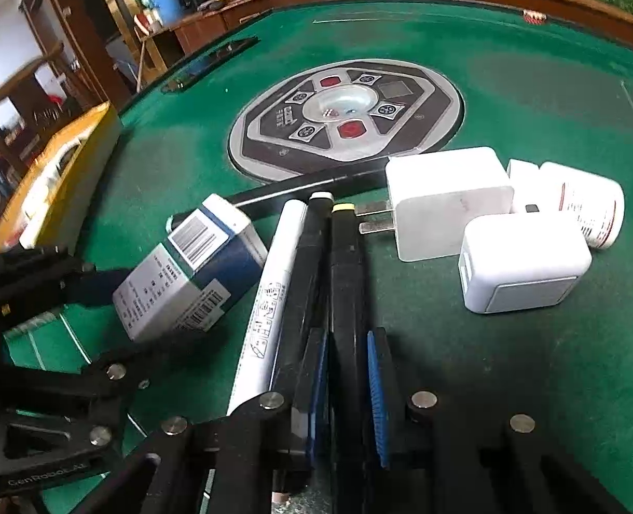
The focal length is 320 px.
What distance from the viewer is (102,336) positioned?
0.171m

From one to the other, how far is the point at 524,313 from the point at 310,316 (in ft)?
0.304

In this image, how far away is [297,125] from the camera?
0.234 meters

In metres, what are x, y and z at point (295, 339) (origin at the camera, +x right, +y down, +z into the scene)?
(-0.008, 0.032, 0.120)

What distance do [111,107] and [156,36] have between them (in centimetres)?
189.8

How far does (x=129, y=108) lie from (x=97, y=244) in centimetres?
32.6

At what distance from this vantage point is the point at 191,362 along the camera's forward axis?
14.6 cm

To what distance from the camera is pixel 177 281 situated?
12.9 cm

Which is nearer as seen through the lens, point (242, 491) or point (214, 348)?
point (242, 491)

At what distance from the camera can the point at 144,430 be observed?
0.130 m

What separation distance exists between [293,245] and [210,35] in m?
1.659

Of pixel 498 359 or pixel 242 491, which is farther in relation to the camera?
pixel 498 359

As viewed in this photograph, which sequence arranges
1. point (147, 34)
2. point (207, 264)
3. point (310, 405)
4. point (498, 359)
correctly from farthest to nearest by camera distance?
point (147, 34), point (207, 264), point (498, 359), point (310, 405)

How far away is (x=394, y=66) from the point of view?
262mm

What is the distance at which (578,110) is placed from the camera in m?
0.176

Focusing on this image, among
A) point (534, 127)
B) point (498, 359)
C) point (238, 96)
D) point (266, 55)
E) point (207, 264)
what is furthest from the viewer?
point (266, 55)

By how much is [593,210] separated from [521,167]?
0.040 m

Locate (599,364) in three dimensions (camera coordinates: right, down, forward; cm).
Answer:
(12.0, 4.7, 9.1)

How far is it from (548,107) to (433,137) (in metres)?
0.114

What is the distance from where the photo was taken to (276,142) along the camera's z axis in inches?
8.97

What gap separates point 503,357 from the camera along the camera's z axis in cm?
10.9

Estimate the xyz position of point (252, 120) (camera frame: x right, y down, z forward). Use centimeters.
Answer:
(-5.8, -12.1, 26.2)

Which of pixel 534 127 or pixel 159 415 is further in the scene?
pixel 534 127
